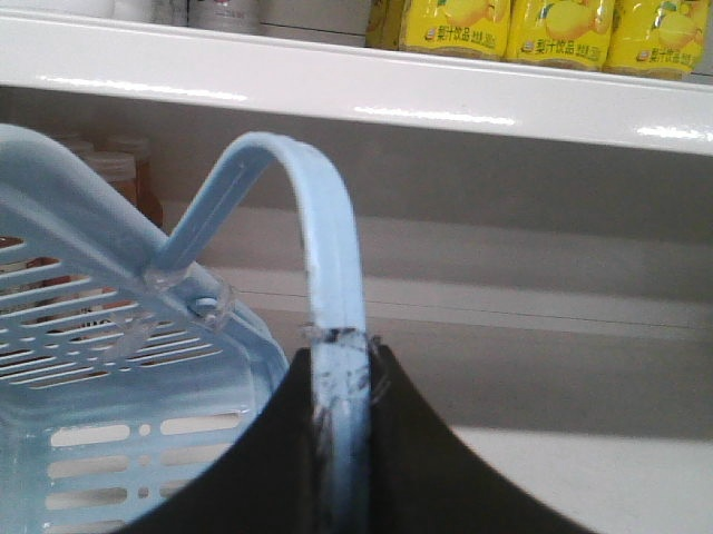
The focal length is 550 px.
**I want to know how far the slotted basket wall at [100, 367] is from the camera. Round it.**
11 inches or so.

**I want to know how far pixel [606, 206] is from the camera. Round it.**
25 inches or so.

**I want to know how far pixel [467, 339] is from the camera. Round it.**
25 inches or so.

**I want to know how far pixel [33, 175] is from the camera. Round it.**
5 inches or so.

**I want to know how far pixel [147, 453] is from the camera. Round it.**
12 inches or so.

